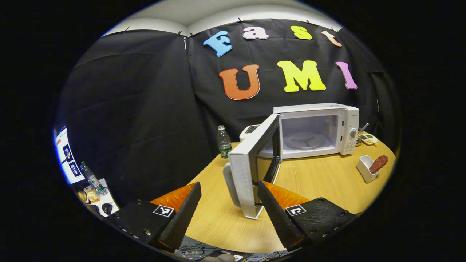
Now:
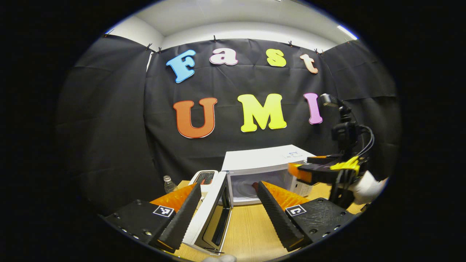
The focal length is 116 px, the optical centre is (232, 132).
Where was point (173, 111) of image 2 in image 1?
[219, 79]
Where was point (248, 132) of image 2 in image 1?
[292, 92]
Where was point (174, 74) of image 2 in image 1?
[214, 50]
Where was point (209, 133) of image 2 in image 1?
[255, 93]
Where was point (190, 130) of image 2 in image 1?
[237, 93]
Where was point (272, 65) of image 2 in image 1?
[300, 38]
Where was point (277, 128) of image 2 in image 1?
[317, 90]
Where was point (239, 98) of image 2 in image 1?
[278, 64]
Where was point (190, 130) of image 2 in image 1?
[237, 92]
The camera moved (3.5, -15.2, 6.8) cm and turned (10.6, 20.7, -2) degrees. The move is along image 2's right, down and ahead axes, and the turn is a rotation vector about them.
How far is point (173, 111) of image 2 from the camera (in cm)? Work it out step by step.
Match in image 1: (219, 79)
Lens distortion: too large to triangulate
Estimated depth ~ 71.5 cm
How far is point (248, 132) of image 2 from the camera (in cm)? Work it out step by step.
Match in image 1: (292, 92)
Lens distortion: too large to triangulate
Estimated depth ~ 77.9 cm
